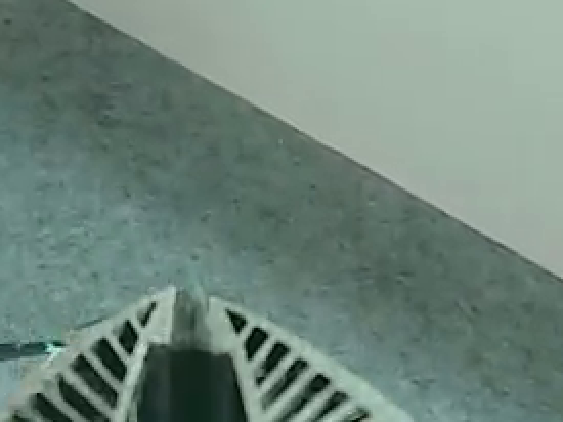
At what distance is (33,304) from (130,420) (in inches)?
12.23

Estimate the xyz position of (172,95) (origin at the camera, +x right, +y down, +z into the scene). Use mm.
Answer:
(-61, -65, 515)

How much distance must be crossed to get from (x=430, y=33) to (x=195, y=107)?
0.463 ft

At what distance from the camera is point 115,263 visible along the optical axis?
0.428 m

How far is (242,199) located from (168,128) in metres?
0.059

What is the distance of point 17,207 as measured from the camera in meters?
0.429

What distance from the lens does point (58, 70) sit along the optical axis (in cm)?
49.7

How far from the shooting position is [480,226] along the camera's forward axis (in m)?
0.509

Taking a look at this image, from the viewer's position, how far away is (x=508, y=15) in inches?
16.82

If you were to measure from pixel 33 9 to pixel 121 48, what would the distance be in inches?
2.16

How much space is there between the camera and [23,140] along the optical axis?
457 mm

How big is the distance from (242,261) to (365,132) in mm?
105

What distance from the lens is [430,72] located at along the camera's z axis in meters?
0.464

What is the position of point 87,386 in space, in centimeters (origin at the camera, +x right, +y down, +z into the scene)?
(-2.2, 1.9, 10.5)

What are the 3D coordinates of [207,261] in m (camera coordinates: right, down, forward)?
(-0.035, 0.024, 0.446)

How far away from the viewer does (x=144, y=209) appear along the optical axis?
45.4 cm

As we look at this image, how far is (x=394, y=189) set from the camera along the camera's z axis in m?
0.524

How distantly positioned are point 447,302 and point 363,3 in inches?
6.26
